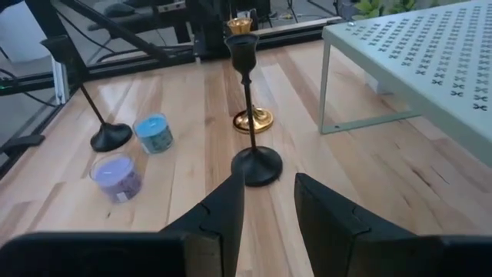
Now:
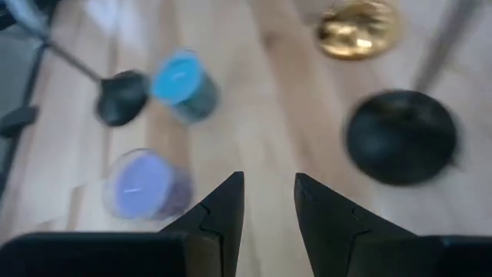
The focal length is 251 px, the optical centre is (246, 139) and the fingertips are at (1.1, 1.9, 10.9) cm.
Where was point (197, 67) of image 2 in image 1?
[164, 122]
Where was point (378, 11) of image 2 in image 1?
[264, 114]
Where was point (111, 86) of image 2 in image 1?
[106, 128]
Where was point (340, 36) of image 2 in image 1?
[244, 122]
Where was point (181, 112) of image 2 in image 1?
[147, 145]
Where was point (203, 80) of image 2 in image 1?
[166, 128]
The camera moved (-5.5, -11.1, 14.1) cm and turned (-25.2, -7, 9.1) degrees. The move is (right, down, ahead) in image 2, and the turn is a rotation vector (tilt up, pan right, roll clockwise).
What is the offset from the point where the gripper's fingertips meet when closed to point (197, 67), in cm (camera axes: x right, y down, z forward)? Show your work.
Same point in image 1: (164, 122)
Lens distortion: small
Without the rotation = (164, 122) rotated by (25.2, 7, -9.1) degrees = (178, 16)
Parallax in y = 16 - 67 = -51 px
Pixels from centre = 16 - 139 = -123 px
Depth = (focal length · move down - pixels from centre · move ahead) / parallax = (251 · (-11.1) - (-123) · 14.1) / (-51) = (-2786.1 - (-1734.3)) / (-51) = -1051.8 / (-51) = 20.6 cm
Right of the camera = (x - centre x) · depth / focal length = (197 - 246) · 20.6 / 251 = -4.0 cm
Down from the camera = (y - centre y) · depth / focal length = (67 - 139) · 20.6 / 251 = -5.9 cm
Offset = (right, down, depth) - fingertips = (-4.0, -5.9, 20.6) - (1.1, 1.9, 10.9) = (-5.1, -7.8, 9.7) cm
Is that point where the fingertips would close? no
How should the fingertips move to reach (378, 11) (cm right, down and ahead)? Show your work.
Same point in image 1: (264, 114)
Lens distortion: small
Without the rotation = (264, 114) rotated by (25.2, 7, -9.1) degrees = (286, -18)
Parallax in x = 286 - 378 = -92 px
Pixels from centre = 286 - 246 = 40 px
Depth = (focal length · move right - pixels from centre · move ahead) / parallax = (251 · (-5.5) - 40 · 14.1) / (-92) = (-1380.5 - 564) / (-92) = -1944.5 / (-92) = 21.1 cm
Right of the camera = (x - centre x) · depth / focal length = (378 - 246) · 21.1 / 251 = 11.1 cm
Down from the camera = (y - centre y) · depth / focal length = (11 - 139) · 21.1 / 251 = -10.8 cm
Offset = (right, down, depth) - fingertips = (11.1, -10.8, 21.1) - (1.1, 1.9, 10.9) = (10.0, -12.7, 10.2) cm
Is that point where the fingertips would close? no
